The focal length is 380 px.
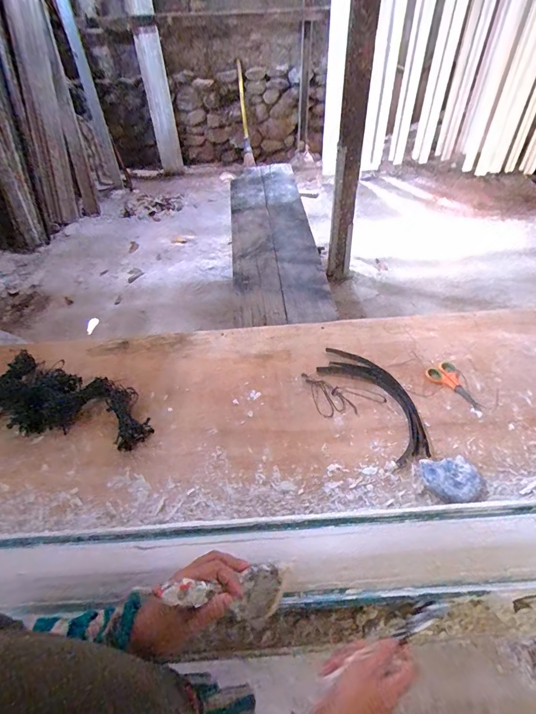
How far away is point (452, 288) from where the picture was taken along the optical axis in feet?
7.24

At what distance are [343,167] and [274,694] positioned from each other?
1981 mm

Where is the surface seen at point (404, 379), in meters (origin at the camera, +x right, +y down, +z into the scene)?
(0.278, 0.045, 0.775)

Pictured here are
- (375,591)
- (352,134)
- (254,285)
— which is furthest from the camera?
(352,134)

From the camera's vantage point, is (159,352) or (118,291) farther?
(118,291)

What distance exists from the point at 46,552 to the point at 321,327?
0.65m

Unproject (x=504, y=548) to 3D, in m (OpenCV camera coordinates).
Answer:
(0.303, 0.246, 0.488)

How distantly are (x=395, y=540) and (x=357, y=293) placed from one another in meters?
1.83

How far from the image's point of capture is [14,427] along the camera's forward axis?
0.70 m

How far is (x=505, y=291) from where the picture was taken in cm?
215.9

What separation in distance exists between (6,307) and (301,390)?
232.8 centimetres

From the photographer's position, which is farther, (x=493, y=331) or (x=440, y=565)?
(x=493, y=331)

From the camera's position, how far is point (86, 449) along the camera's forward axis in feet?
2.23

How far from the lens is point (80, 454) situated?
2.219ft

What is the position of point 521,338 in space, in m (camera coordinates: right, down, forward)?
(0.550, -0.040, 0.827)

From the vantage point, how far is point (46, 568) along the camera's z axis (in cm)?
49.4

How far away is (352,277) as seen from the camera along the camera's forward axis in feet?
7.34

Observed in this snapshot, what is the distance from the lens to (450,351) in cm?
80.8

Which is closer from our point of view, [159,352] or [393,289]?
[159,352]

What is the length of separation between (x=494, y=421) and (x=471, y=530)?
0.26m

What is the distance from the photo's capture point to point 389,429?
2.259ft

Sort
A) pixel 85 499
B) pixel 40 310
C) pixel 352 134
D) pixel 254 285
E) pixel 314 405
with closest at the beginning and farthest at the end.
pixel 85 499 → pixel 314 405 → pixel 254 285 → pixel 352 134 → pixel 40 310

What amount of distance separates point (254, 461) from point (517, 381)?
0.54 meters
